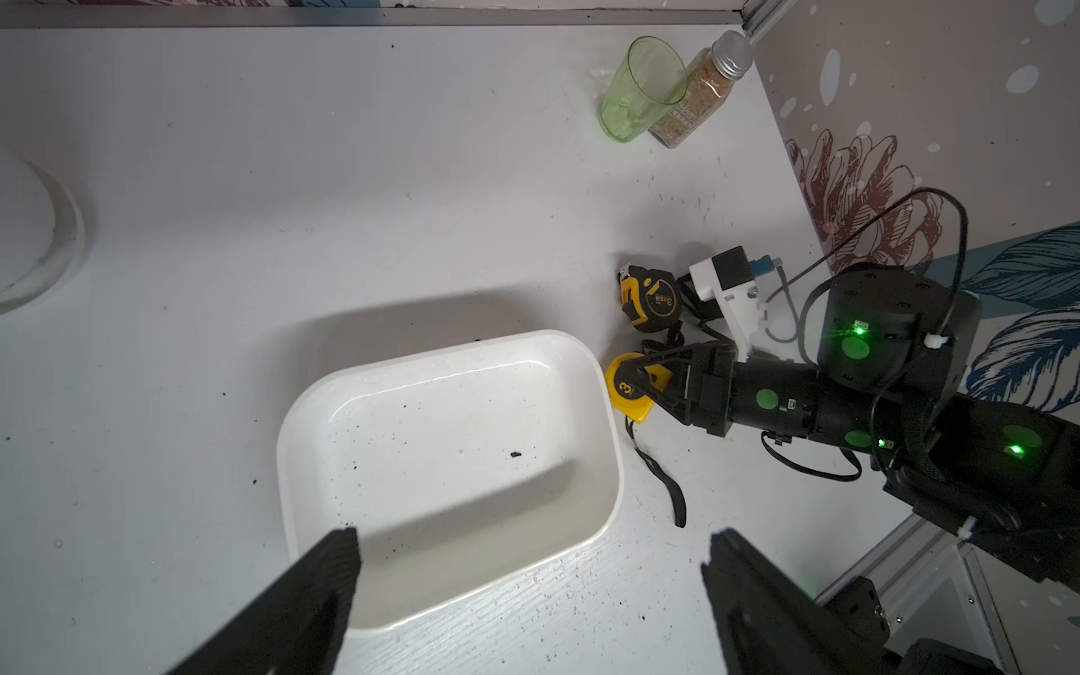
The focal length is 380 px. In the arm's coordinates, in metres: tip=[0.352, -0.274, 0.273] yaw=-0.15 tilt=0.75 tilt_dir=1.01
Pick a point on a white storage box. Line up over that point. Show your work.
White storage box: pixel (612, 467)
Going straight down, the gripper lands at: (433, 452)
Error right in the picture ≈ 0.144 m
Error up in the picture ≈ -0.012 m
Picture right, in the arm's axes = (cos(yaw), sin(yaw)) = (cos(-0.15), sin(-0.15)) = (0.989, -0.149)
Picture up, in the arm's axes = (-sin(yaw), cos(yaw)) = (0.149, 0.989)
Move = error right × picture right + error up × picture up = 0.144 × (0.989, -0.149) + (-0.012) × (0.149, 0.989) = (0.141, -0.033) m
New position = tip + move = (0.352, -0.274) + (0.141, -0.033) = (0.493, -0.307) m
Length of the move = √(0.141² + (-0.033)²) = 0.145 m
Lined up before the move (within 0.02 m)? 0.145 ≥ 0.02, so no
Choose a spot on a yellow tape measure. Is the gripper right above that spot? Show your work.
Yellow tape measure: pixel (629, 390)
Going straight down, the gripper lands at: (433, 452)
Error right in the picture ≈ 0.182 m
Error up in the picture ≈ 0.052 m
Picture right, in the arm's axes = (cos(yaw), sin(yaw)) = (cos(-0.15), sin(-0.15)) = (0.989, -0.149)
Picture up, in the arm's axes = (-sin(yaw), cos(yaw)) = (0.149, 0.989)
Move = error right × picture right + error up × picture up = 0.182 × (0.989, -0.149) + 0.052 × (0.149, 0.989) = (0.188, 0.024) m
New position = tip + move = (0.352, -0.274) + (0.188, 0.024) = (0.540, -0.250) m
Length of the move = √(0.188² + 0.024²) = 0.190 m
Lined up (within 0.02 m)? 0.190 ≥ 0.02, so no
